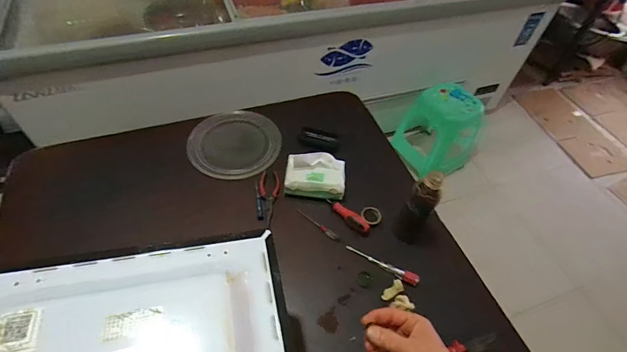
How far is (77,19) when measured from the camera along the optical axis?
5.409ft

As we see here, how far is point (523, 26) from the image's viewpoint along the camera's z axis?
1.752m

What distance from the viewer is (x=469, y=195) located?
1.762 m

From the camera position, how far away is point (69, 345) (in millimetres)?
314

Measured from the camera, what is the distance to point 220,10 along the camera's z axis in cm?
184.6

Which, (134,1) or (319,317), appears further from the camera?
(134,1)

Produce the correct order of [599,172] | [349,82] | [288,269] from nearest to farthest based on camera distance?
1. [288,269]
2. [349,82]
3. [599,172]

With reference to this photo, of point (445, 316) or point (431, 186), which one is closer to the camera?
point (431, 186)

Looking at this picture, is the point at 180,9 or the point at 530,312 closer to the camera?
the point at 530,312

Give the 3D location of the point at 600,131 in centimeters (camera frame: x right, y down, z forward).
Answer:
(189.1, -29.3, 221.8)

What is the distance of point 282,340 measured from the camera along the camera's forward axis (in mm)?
372

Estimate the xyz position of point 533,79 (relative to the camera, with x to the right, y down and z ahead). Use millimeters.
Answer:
(1504, -660, 2307)

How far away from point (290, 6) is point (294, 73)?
789 mm

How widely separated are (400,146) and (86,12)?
1.726 meters

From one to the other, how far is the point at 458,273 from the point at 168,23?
188.1 centimetres

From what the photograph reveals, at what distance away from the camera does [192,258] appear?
0.415 m

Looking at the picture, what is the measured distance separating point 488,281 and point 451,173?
58.8 centimetres

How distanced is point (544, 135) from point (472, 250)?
93.6 centimetres

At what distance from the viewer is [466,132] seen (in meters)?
1.691

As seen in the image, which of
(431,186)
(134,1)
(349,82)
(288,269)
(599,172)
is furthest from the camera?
(599,172)

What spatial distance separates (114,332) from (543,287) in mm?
1827

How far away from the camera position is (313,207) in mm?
817

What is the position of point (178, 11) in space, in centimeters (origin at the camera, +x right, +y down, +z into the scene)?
(-72.3, -88.2, 180.8)
